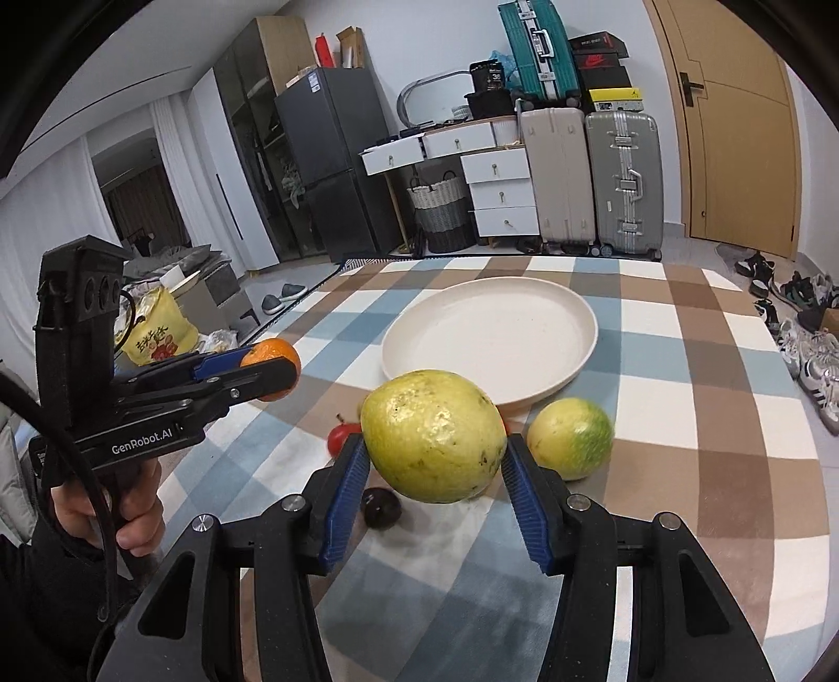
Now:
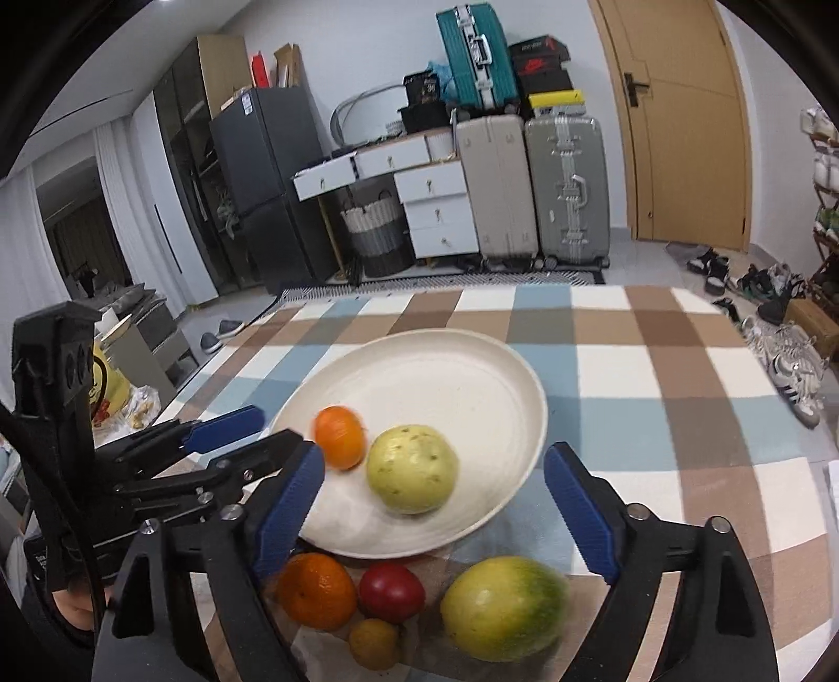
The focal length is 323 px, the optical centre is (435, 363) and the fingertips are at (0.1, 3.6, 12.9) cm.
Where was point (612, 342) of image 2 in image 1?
[649, 300]
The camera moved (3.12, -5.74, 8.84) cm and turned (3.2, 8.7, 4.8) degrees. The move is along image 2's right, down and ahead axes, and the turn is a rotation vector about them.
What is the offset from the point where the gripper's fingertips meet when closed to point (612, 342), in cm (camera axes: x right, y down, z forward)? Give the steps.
Same point in image 1: (649, 300)
Lens distortion: too large to triangulate
Depth by eye ≈ 28.0 cm
Right of the camera ≈ 17.2 cm
Down from the camera ≈ -2.0 cm
From the fingertips = (right, down, depth) − fingertips = (17.2, -2.0, 28.0) − (0.1, 3.6, 12.9) = (17.1, -5.6, 15.1) cm
If I closed now, would that point be between the fingertips? no
